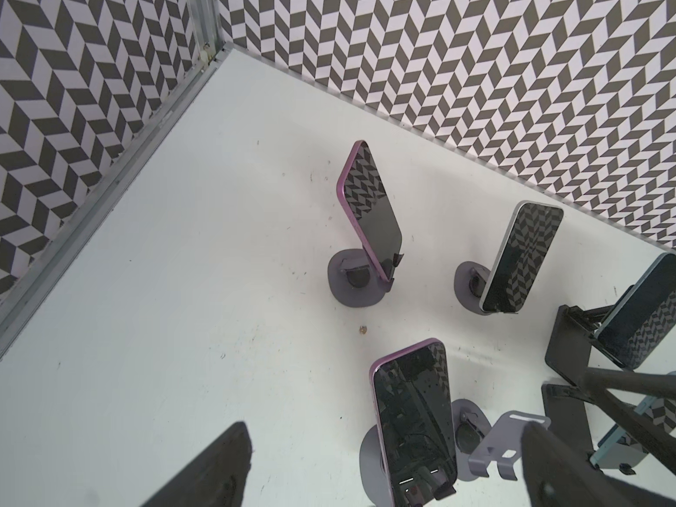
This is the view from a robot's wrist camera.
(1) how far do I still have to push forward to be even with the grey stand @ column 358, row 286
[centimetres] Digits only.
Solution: 29.0
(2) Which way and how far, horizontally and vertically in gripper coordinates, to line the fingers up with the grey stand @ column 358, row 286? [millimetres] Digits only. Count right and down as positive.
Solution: (-21, 123)
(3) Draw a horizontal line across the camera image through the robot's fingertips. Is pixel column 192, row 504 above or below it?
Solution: below
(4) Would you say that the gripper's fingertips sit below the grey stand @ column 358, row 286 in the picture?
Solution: yes
